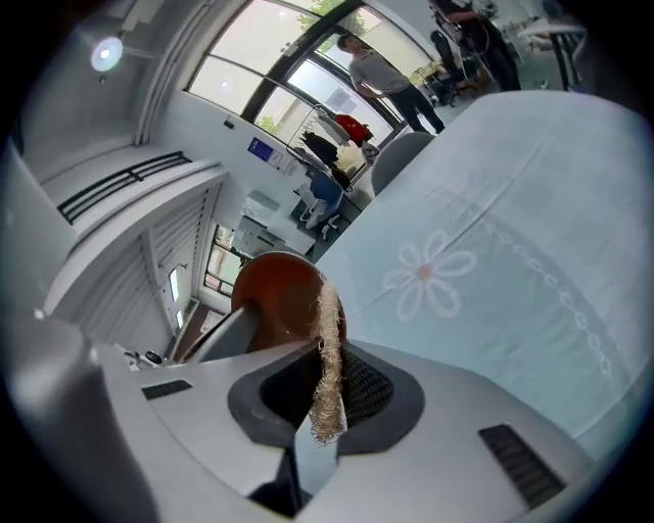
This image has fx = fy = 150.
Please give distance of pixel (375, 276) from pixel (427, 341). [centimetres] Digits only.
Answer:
16.6
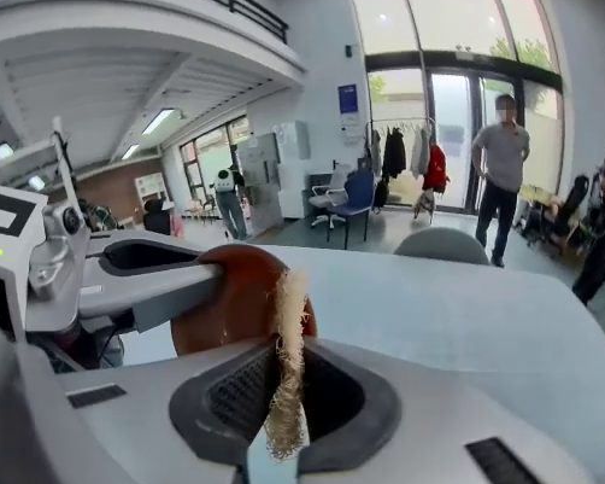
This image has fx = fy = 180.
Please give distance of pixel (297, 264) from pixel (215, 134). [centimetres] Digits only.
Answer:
496.4
